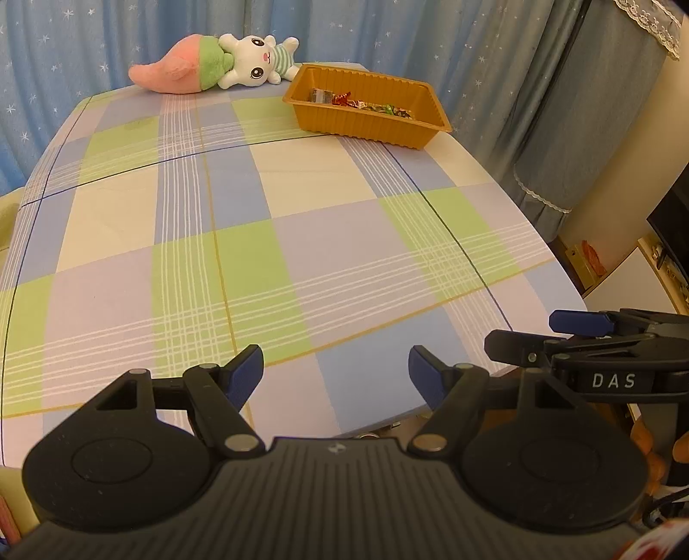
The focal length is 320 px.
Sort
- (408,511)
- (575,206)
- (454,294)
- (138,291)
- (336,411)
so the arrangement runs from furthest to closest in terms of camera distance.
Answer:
(575,206) → (454,294) → (138,291) → (336,411) → (408,511)

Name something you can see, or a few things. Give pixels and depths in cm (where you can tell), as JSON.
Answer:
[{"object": "table", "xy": [302, 241], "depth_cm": 37.0}, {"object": "wrapped snacks", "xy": [360, 104]}, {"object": "plush rabbit", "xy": [215, 65], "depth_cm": 52.0}, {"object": "orange tray", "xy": [366, 127], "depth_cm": 48.7}]

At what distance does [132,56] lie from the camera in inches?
22.94

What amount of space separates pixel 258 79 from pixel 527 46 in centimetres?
109.7

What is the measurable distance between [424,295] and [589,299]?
1.315 m

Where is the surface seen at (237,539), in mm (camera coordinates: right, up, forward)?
(-15, -41, 35)

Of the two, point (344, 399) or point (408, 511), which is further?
point (344, 399)

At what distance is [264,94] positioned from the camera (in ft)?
1.928

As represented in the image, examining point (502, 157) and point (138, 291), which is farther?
point (502, 157)

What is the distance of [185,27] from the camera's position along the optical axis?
0.624 metres

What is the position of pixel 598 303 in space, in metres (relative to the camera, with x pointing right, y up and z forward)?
(1.164, -0.130, 1.075)

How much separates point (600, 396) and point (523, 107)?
147.5 centimetres

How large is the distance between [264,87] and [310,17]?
1.081 feet

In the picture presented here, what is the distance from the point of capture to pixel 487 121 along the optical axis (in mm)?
1216

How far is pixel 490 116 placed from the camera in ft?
3.888

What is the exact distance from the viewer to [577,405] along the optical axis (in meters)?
0.062

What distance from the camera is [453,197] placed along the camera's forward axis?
46.1 cm

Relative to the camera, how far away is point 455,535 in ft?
0.116
